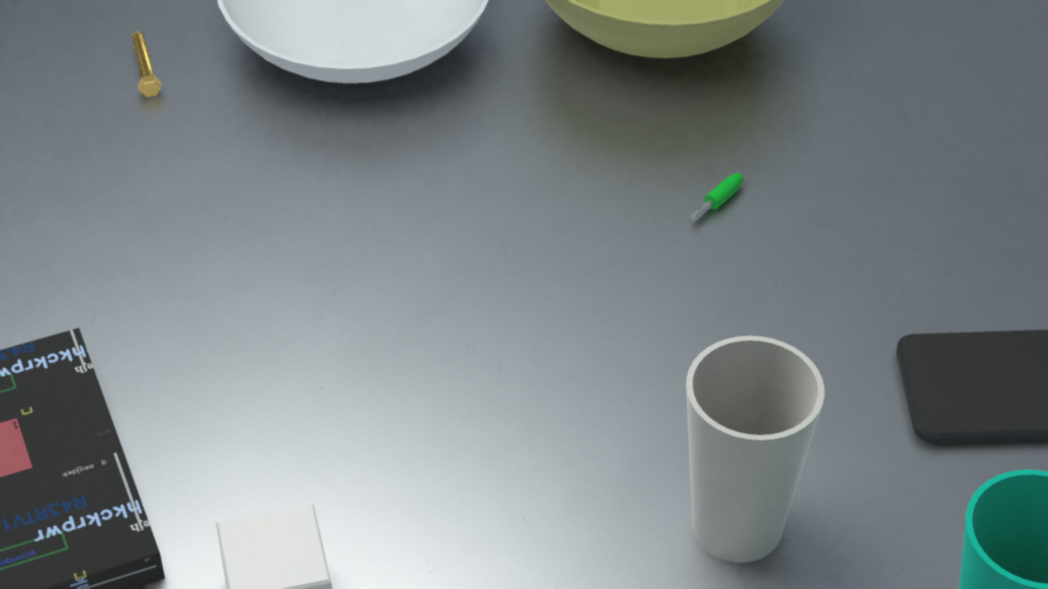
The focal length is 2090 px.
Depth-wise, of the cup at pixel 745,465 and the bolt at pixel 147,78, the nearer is the cup.
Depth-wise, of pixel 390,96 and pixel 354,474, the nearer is pixel 354,474.
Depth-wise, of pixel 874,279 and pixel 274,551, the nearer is pixel 274,551.
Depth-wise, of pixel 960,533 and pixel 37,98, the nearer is pixel 960,533.
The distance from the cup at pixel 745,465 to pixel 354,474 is 0.23 m.
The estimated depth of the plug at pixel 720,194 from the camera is 1.25 m.
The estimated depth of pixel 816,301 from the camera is 1.21 m.
